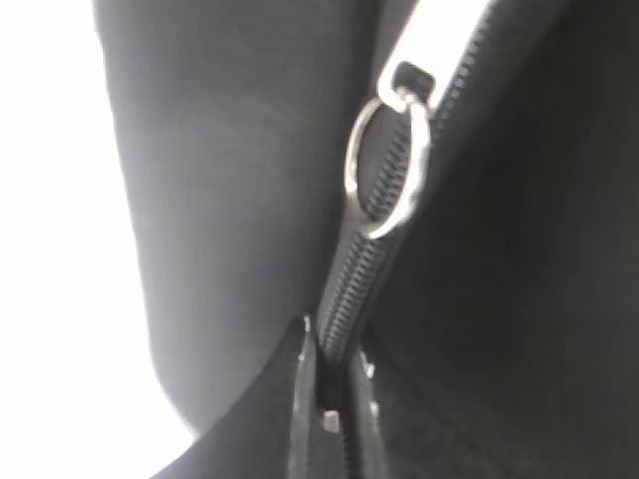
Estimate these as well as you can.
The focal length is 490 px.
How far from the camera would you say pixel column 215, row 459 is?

6.5cm

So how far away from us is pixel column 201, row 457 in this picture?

6.6cm

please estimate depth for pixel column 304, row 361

9.3cm

